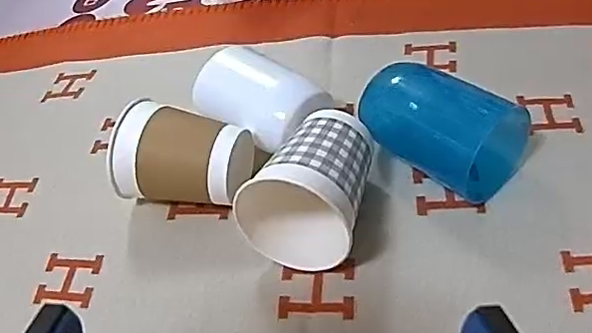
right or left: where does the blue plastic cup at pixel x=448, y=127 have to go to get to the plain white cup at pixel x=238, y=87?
Left.

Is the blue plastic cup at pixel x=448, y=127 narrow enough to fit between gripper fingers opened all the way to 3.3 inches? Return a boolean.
True

